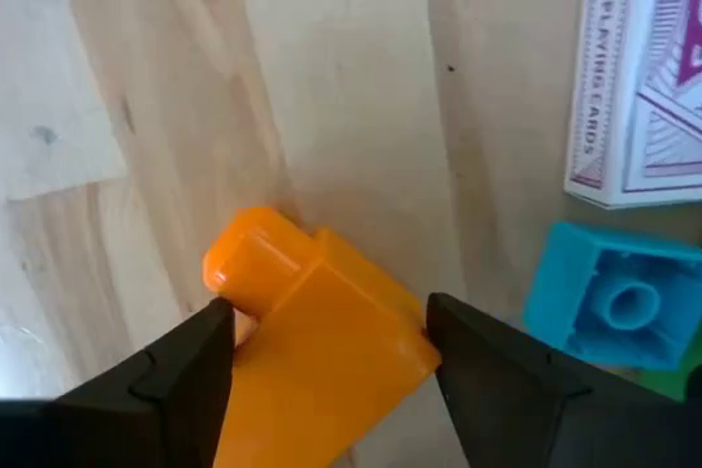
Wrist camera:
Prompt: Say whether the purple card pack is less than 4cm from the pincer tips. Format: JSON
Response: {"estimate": false}

